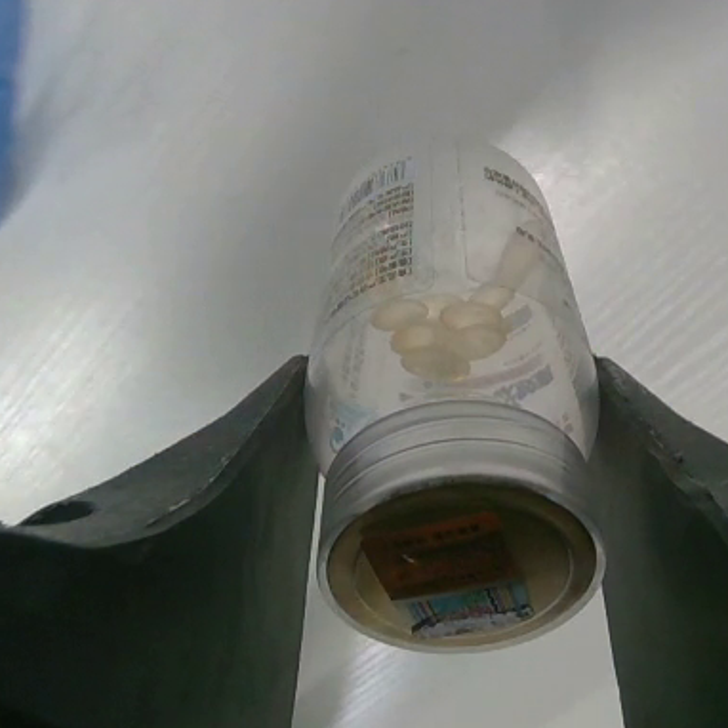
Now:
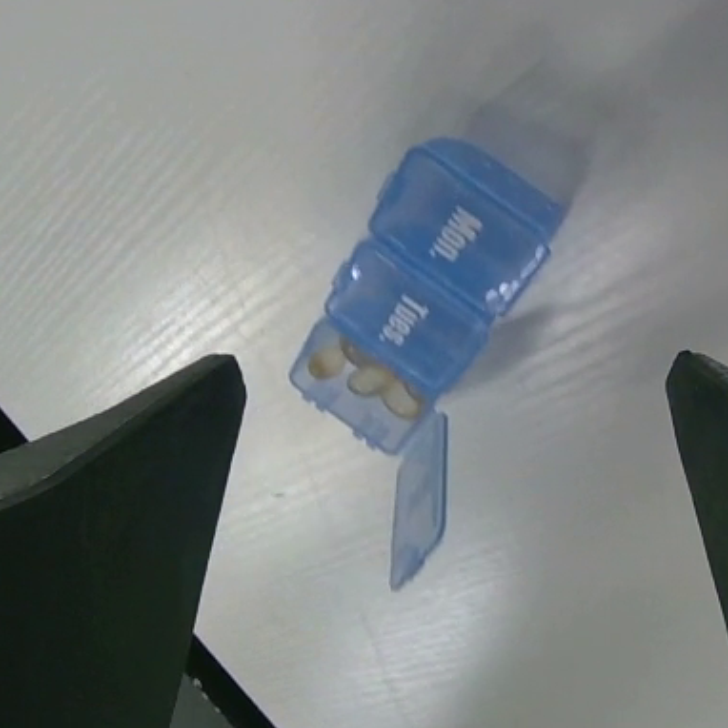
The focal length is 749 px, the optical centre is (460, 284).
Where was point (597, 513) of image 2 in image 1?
[172, 258]
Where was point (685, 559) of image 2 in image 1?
[249, 270]
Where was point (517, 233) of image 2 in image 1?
out of view
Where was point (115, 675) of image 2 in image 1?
on the gripper
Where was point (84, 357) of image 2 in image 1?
out of view
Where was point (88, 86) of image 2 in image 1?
out of view
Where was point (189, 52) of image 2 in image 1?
out of view
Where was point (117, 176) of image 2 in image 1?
out of view
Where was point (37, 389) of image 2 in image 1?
out of view
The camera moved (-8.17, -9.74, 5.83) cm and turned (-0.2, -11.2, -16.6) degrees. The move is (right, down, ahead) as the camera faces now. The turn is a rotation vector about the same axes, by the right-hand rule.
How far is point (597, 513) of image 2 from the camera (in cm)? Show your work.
In image 1: (172, 258)
Lens distortion: small
With the camera's turn undone = (172, 258) rotated by (0.2, 11.2, 16.6) degrees = (347, 200)
Parallax in y = 200 − 513 = -313 px
Pixels from centre = 200 − 284 = -84 px
Depth = (focal length × move down − pixels from centre × move ahead) ÷ parallax = (749 × (-9.74) − (-84) × 5.83) ÷ (-313) = (-7295.26 − (-489.72)) ÷ (-313) = -6805.54 ÷ (-313) = 21.7 cm
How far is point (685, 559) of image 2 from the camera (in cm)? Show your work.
In image 1: (249, 270)
Lens distortion: small
With the camera's turn undone = (249, 270) rotated by (0.2, 11.2, 16.6) degrees = (411, 231)
Parallax in y = 231 − 559 = -328 px
Pixels from centre = 231 − 284 = -53 px
Depth = (focal length × move down − pixels from centre × move ahead) ÷ parallax = (749 × (-9.74) − (-53) × 5.83) ÷ (-328) = (-7295.26 − (-308.99)) ÷ (-328) = -6986.27 ÷ (-328) = 21.3 cm
